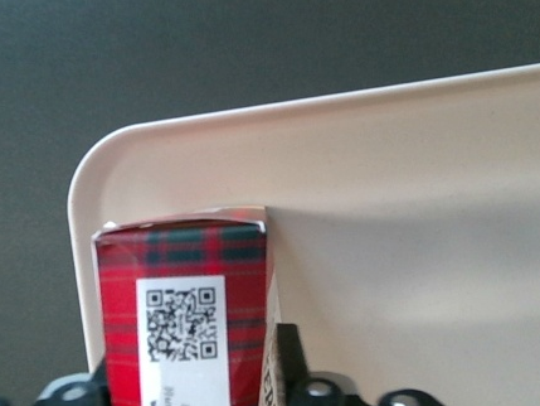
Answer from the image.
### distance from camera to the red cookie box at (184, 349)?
4.0 inches

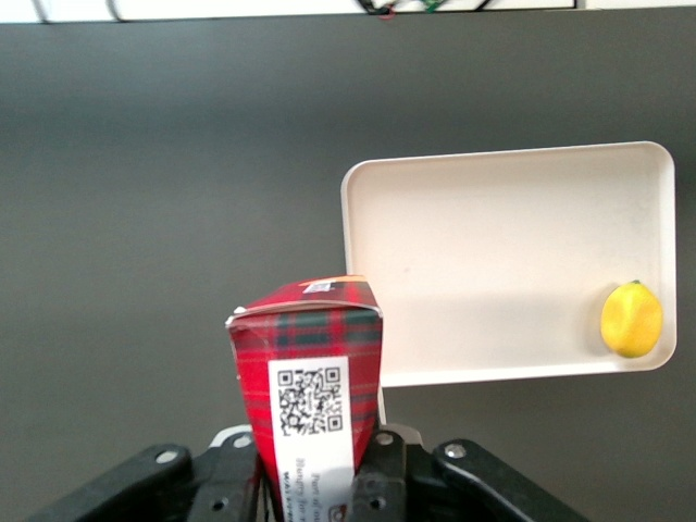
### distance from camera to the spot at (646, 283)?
19.4 inches

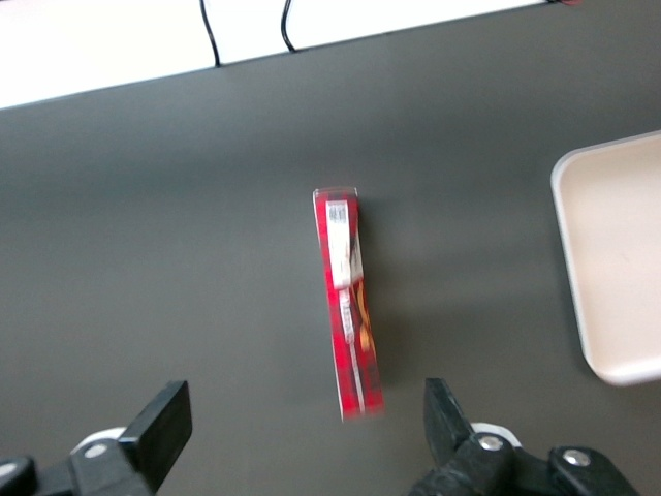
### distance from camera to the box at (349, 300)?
14.5 inches

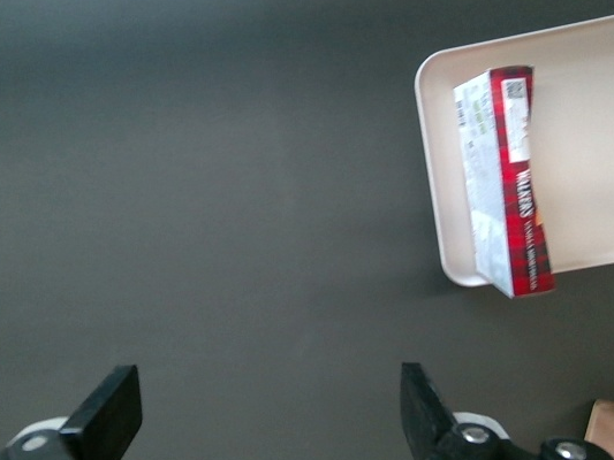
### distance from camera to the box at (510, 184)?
15.8 inches

